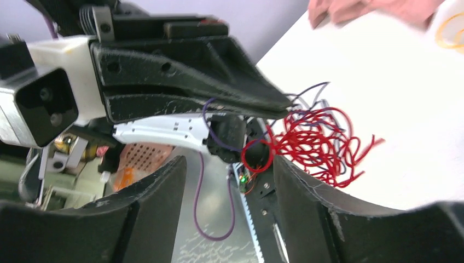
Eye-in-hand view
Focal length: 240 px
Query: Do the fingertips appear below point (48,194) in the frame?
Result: No.
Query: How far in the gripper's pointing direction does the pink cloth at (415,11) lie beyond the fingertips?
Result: Around 29.9 cm forward.
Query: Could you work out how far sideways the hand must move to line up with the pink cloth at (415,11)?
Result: Roughly 29.1 cm right.
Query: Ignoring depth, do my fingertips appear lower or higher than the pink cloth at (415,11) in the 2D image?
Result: In the 2D image, the fingertips appear lower than the pink cloth at (415,11).
